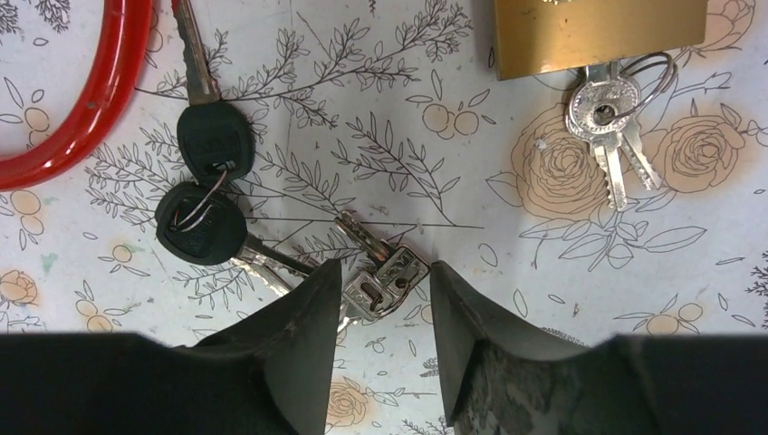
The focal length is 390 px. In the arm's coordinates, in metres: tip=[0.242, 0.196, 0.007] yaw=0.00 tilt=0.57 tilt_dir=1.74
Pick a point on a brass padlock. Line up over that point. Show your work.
Brass padlock: pixel (558, 35)
Where the gripper would land: (386, 267)
Error right in the picture ~ 0.051 m
Error up in the picture ~ 0.079 m
Picture right, in the arm's axes = (cos(yaw), sin(yaw)) = (cos(0.00), sin(0.00)) = (1.000, 0.000)
Picture up, in the arm's axes = (-sin(yaw), cos(yaw)) = (0.000, 1.000)
Move = error right * picture right + error up * picture up = 0.051 * (1.000, 0.000) + 0.079 * (0.000, 1.000) = (0.051, 0.079) m
Goal = tip + move = (0.242, 0.196) + (0.051, 0.079) = (0.293, 0.275) m
Length of the move = sqrt(0.051**2 + 0.079**2) = 0.094 m
Lined up before moving (within 0.02 m)? 0.094 >= 0.02, so no
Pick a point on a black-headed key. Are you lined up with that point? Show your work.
Black-headed key: pixel (206, 236)
Where the gripper would land: (386, 267)
Error right in the picture ~ -0.062 m
Error up in the picture ~ 0.016 m
Picture right, in the arm's axes = (cos(yaw), sin(yaw)) = (cos(0.00), sin(0.00)) = (1.000, 0.000)
Picture up, in the arm's axes = (-sin(yaw), cos(yaw)) = (0.000, 1.000)
Move = error right * picture right + error up * picture up = -0.062 * (1.000, 0.000) + 0.016 * (0.000, 1.000) = (-0.062, 0.016) m
Goal = tip + move = (0.242, 0.196) + (-0.062, 0.016) = (0.180, 0.212) m
Length of the move = sqrt((-0.062)**2 + 0.016**2) = 0.064 m
Lined up (within 0.02 m)? 0.064 >= 0.02, so no
